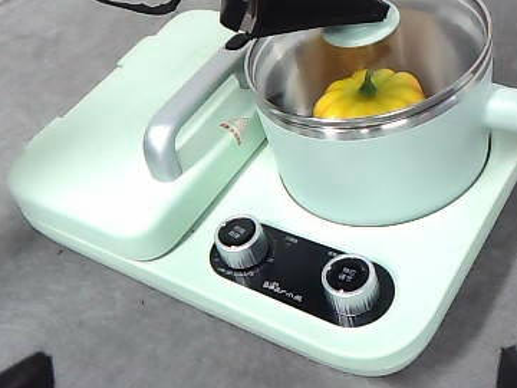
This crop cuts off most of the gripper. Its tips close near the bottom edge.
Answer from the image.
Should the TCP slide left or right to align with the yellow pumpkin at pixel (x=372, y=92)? The answer is right.
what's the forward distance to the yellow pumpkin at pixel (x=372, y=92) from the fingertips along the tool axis That'd be 345 mm.
